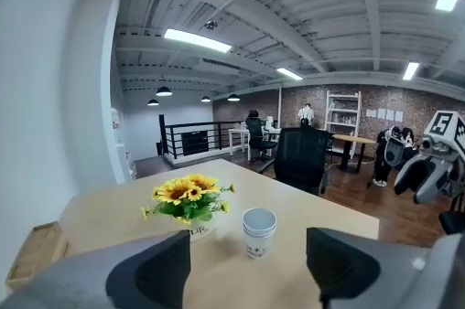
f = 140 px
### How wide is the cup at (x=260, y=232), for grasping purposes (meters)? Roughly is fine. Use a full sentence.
The span of the cup at (x=260, y=232) from edge to edge is 0.06 meters.

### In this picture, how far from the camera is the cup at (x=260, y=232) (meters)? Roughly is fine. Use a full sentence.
The cup at (x=260, y=232) sits 0.25 meters from the camera.

